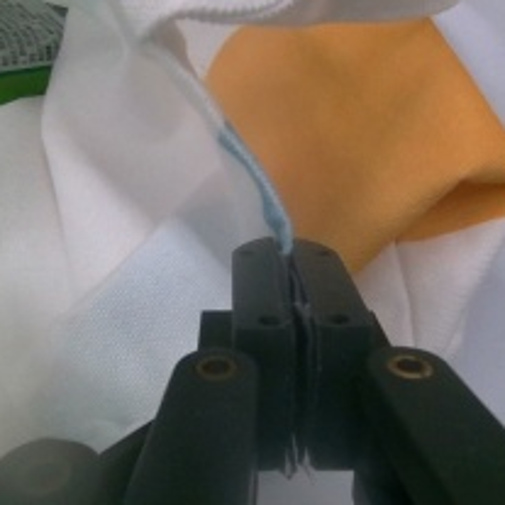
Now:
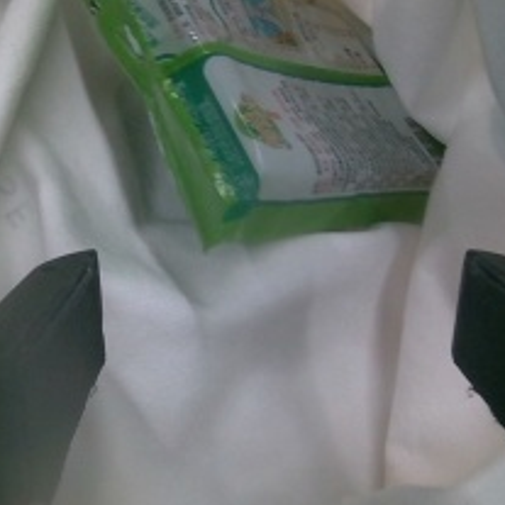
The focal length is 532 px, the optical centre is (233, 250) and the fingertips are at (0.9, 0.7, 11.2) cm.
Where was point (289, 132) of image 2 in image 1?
out of view
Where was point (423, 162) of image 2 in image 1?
[51, 32]
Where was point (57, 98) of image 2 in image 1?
out of view
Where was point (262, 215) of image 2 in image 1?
out of view
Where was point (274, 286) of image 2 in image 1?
out of view
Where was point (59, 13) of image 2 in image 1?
out of view
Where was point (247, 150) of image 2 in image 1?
out of view
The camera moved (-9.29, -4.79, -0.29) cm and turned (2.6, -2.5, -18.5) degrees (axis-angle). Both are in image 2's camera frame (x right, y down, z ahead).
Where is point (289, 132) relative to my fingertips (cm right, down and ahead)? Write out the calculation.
Match in image 1: out of view, so can't triangulate
Depth by eye ≈ 14.9 cm
Right of the camera = (x - centre x) × depth / focal length = (289 - 233) × 14.9 / 532 = 1.6 cm
Down from the camera = (y - centre y) × depth / focal length = (132 - 250) × 14.9 / 532 = -3.3 cm
Offset = (right, down, depth) - fingertips = (1.6, -3.3, 14.9) - (0.9, 0.7, 11.2) = (0.7, -4.0, 3.7) cm
If I closed now, would that point be between the fingertips? no
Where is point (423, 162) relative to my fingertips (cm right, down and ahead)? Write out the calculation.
Match in image 1: (51, 32)
Lens distortion: small
Without the rotation = (51, 32) rotated by (-2.6, 2.5, 18.5) degrees = (151, 20)
Shift in x = 151 - 423 = -272 px
Pixels from centre = 151 - 233 = -82 px
Depth = (focal length × move right - pixels from centre × move ahead) / shift = (532 × (-9.29) - (-82) × (-0.29)) / (-272) = (-4942.28 - 23.78) / (-272) = -4966.06 / (-272) = 18.3 cm
Right of the camera = (x - centre x) × depth / focal length = (423 - 233) × 18.3 / 532 = 6.5 cm
Down from the camera = (y - centre y) × depth / focal length = (162 - 250) × 18.3 / 532 = -3.0 cm
Offset = (right, down, depth) - fingertips = (6.5, -3.0, 18.3) - (0.9, 0.7, 11.2) = (5.6, -3.7, 7.1) cm
If I closed now, would that point be between the fingertips? no
